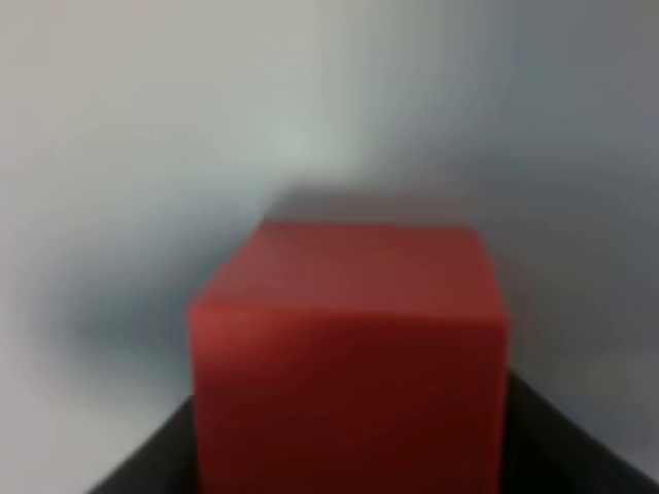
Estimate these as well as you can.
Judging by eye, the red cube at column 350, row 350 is 0.081 metres from the camera.
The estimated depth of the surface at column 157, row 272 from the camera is 0.132 metres.
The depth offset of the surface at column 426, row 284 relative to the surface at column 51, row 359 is -0.051 metres.
